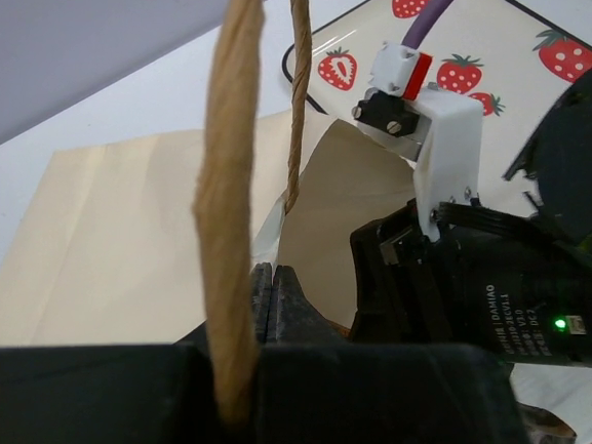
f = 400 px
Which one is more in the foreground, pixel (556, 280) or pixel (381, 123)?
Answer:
pixel (556, 280)
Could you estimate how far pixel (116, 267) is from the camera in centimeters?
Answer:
about 40.8 cm
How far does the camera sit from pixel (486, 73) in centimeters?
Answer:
about 44.2 cm
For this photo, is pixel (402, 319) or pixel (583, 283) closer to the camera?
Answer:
pixel (583, 283)
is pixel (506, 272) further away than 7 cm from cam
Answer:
yes
